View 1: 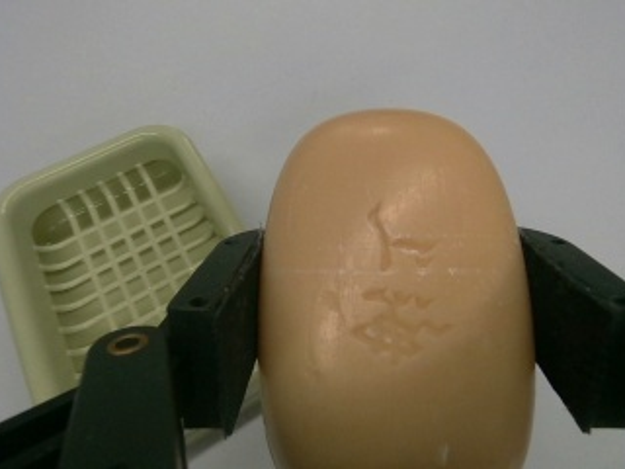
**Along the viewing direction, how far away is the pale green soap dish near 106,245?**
0.183 m, roughly.

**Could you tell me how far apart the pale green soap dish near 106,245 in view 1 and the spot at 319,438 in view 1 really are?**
Best guess: 0.147 m.

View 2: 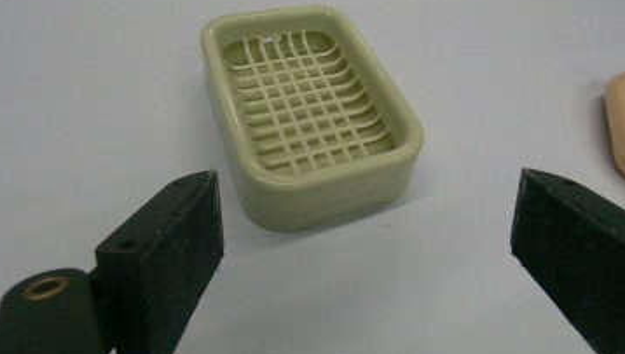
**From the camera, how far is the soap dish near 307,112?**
The camera is 0.191 m from the soap dish near 307,112.

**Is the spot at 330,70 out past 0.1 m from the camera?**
yes

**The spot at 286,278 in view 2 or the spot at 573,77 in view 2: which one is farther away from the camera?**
The spot at 573,77 in view 2 is the farther one.

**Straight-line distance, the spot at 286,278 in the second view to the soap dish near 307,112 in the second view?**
roughly 0.082 m

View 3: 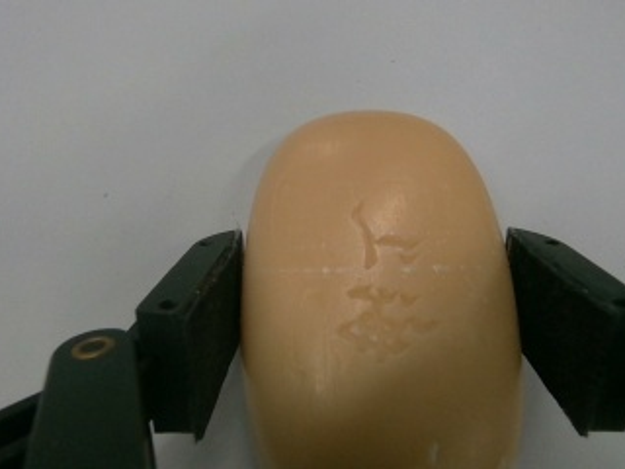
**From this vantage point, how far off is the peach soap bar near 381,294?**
Roughly 0.071 m.

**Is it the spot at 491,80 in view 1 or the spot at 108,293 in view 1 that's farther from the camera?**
It would be the spot at 491,80 in view 1.

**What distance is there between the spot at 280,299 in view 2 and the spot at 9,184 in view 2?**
Just about 0.135 m.

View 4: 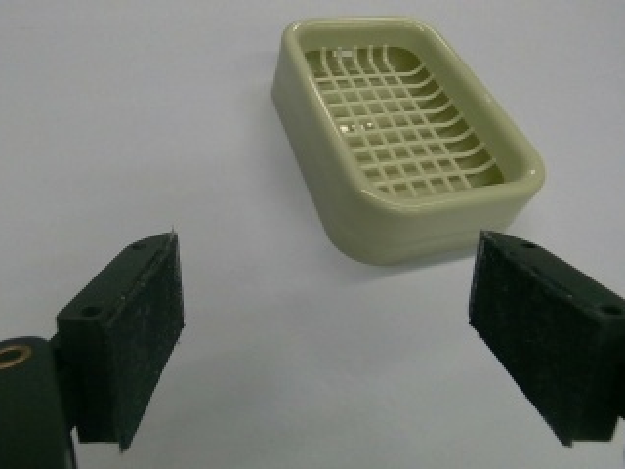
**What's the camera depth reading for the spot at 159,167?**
It's about 0.179 m away.

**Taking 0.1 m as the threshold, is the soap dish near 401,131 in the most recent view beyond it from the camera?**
yes

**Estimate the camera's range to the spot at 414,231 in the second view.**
0.177 m or so.

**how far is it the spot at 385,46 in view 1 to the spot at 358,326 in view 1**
approx 0.223 m

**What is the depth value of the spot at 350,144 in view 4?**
The depth is 0.189 m.

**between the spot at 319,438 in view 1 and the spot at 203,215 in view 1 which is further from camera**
The spot at 203,215 in view 1 is deeper.

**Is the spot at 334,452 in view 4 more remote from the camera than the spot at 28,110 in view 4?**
no

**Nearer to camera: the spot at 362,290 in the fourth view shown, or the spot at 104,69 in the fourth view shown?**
the spot at 362,290 in the fourth view shown

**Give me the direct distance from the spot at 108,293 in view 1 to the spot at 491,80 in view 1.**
My estimate is 0.219 m.

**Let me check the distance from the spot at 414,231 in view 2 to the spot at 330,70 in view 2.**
Around 0.102 m, point to point.

